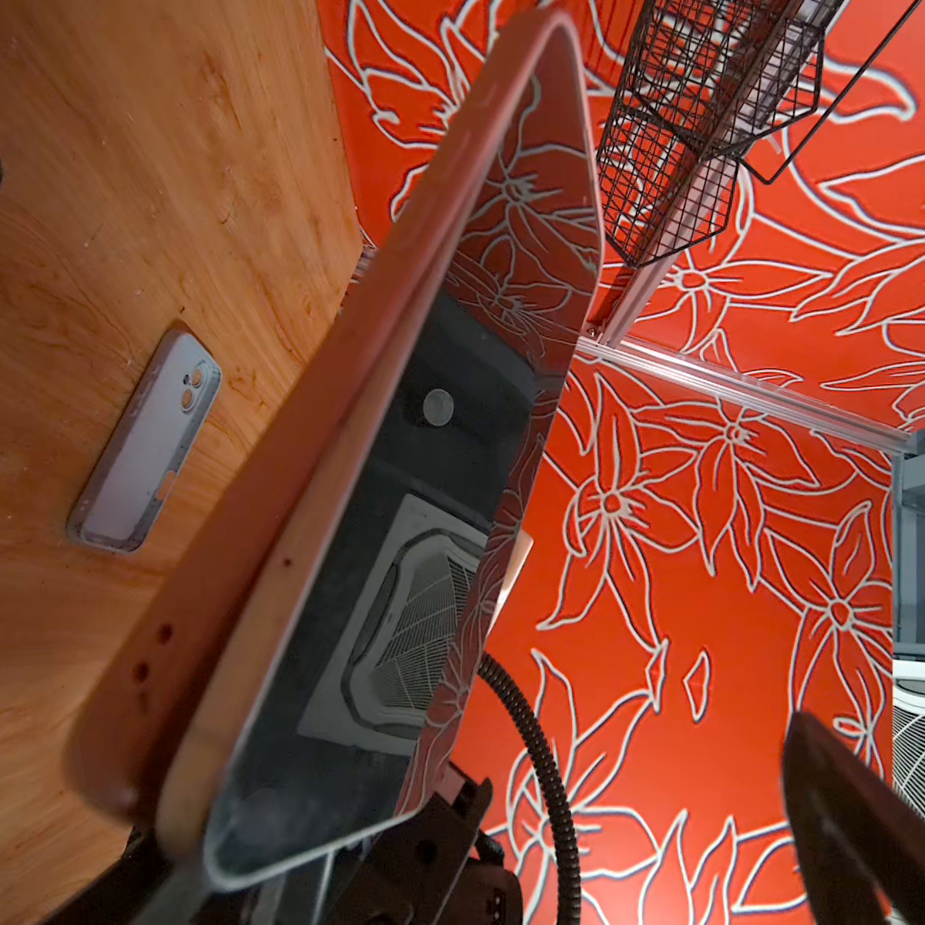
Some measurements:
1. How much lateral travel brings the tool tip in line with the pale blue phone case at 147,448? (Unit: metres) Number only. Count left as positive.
0.276
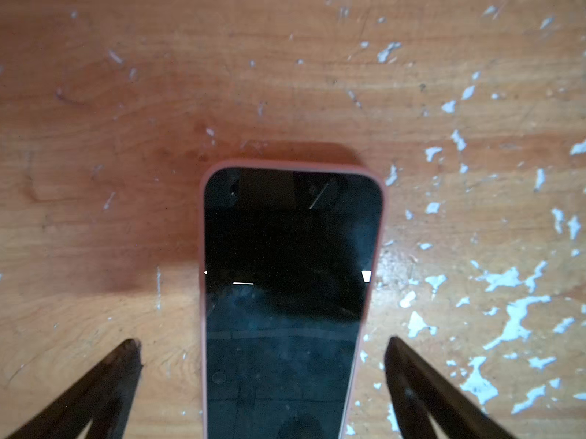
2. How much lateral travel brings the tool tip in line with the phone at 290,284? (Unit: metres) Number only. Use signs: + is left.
-0.015
